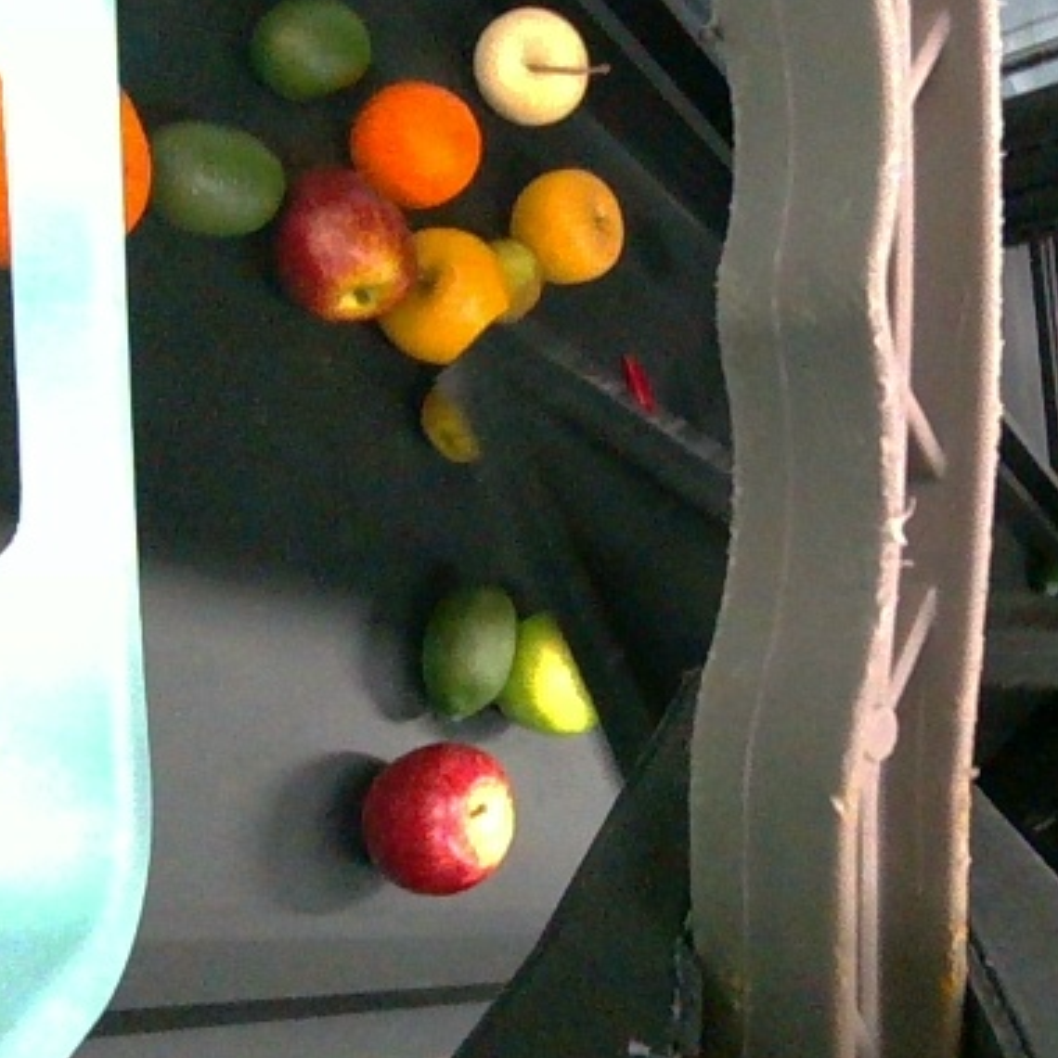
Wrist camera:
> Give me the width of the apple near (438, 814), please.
About 8.0 centimeters
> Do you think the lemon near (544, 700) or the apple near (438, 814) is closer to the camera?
The apple
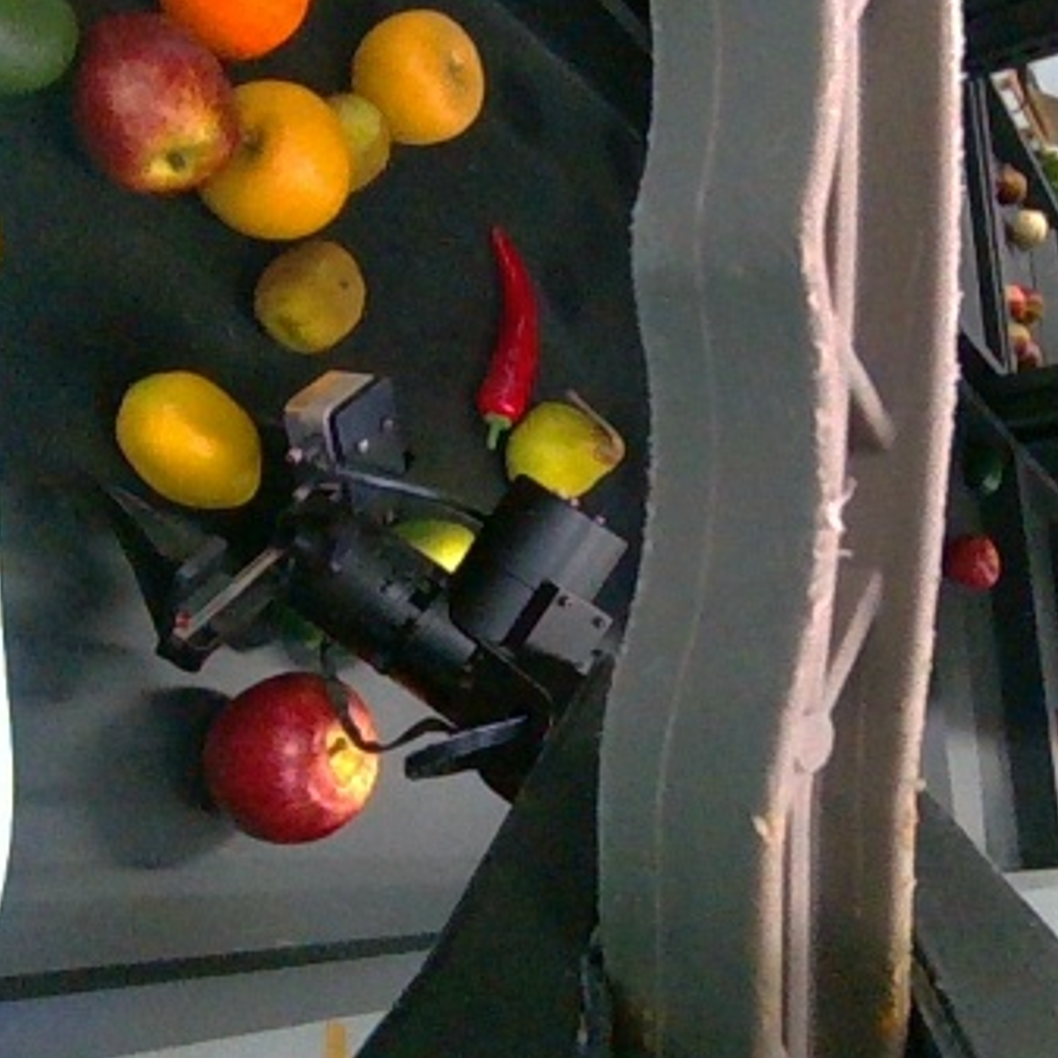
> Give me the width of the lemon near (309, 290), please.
About 6.2 centimeters
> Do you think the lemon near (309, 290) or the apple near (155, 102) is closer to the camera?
The apple
